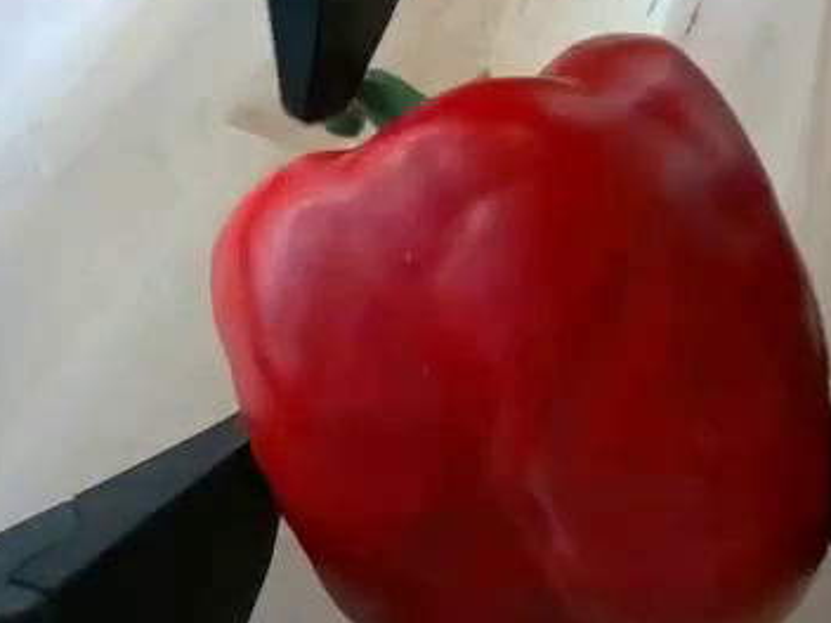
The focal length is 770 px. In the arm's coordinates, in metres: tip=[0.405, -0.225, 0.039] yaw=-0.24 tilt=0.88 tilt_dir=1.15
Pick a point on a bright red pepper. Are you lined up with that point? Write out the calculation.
Bright red pepper: at (539, 352)
Where the gripper would land if lowered straight down: (554, 436)
Error right in the picture ≈ -0.013 m
Error up in the picture ≈ -0.006 m (measured parallel to the ground, though from here the point appears above the landing spot)
Picture right, in the arm's axes = (cos(yaw), sin(yaw)) = (cos(-0.24), sin(-0.24)) = (0.971, -0.238)
Picture up, in the arm's axes = (-sin(yaw), cos(yaw)) = (0.238, 0.971)
Move = error right * picture right + error up * picture up = -0.013 * (0.971, -0.238) + (-0.006) * (0.238, 0.971) = (-0.014, -0.003) m
Goal = tip + move = (0.405, -0.225) + (-0.014, -0.003) = (0.391, -0.228) m
Distance to move = sqrt((-0.014)^2 + (-0.003)^2) = 0.014 m
Lined up (within 0.02 m)? 0.014 < 0.02, so yes
